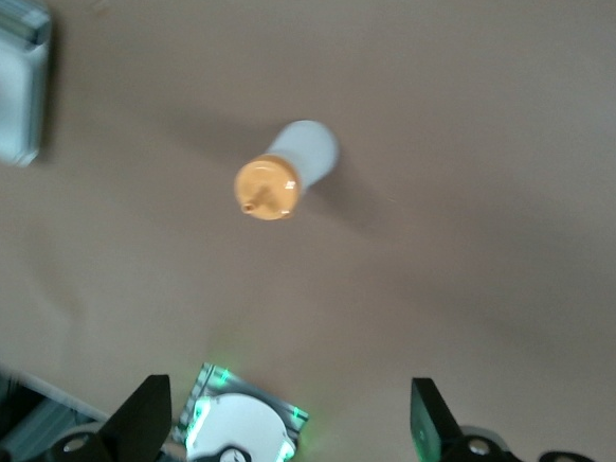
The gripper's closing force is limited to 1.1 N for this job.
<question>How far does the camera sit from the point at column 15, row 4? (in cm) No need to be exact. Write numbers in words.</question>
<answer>Forty-eight centimetres.</answer>
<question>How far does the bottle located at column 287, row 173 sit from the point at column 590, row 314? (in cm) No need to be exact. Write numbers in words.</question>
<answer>Forty-two centimetres.</answer>
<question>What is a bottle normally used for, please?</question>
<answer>A bottle is normally used for holding and pouring or dispensing its contents, often a liquid.</answer>
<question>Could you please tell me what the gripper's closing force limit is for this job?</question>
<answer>The gripper's closing force is limited to 1.1 N.</answer>
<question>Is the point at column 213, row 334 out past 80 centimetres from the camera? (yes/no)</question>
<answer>No.</answer>
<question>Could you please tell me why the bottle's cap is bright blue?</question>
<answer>The cap is actually a yellow-orange colour, not bright blue.</answer>
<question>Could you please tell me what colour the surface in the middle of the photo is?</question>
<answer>Greyish brown.</answer>
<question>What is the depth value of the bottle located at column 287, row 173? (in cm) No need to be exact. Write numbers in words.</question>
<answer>Thirty-four centimetres.</answer>
